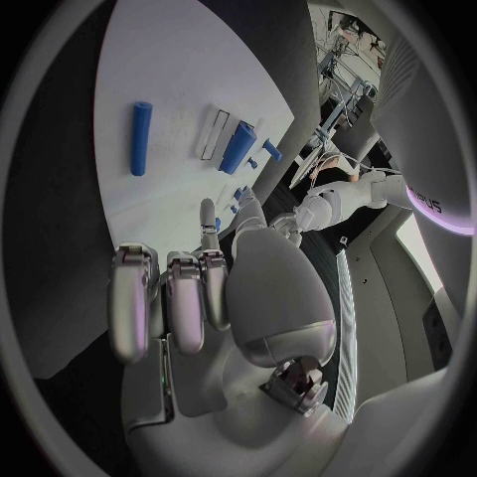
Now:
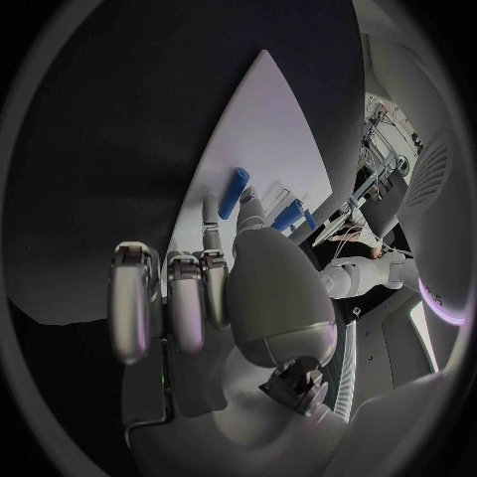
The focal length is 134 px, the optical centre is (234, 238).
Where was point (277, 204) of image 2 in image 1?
[220, 133]
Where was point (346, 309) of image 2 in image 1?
[332, 239]
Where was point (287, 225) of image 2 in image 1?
[242, 157]
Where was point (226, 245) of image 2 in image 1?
[177, 204]
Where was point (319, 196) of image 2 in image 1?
[279, 123]
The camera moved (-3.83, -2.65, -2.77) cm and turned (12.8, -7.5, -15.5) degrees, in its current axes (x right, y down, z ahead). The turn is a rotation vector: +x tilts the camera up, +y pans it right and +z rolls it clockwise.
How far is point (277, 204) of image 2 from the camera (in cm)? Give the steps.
Same point in image 1: (220, 133)
Lens distortion: too large to triangulate
Estimated depth ≈ 19.1 cm
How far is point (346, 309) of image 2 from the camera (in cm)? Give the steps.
Same point in image 1: (332, 239)
Lens distortion: too large to triangulate
Estimated depth ≈ 211.2 cm
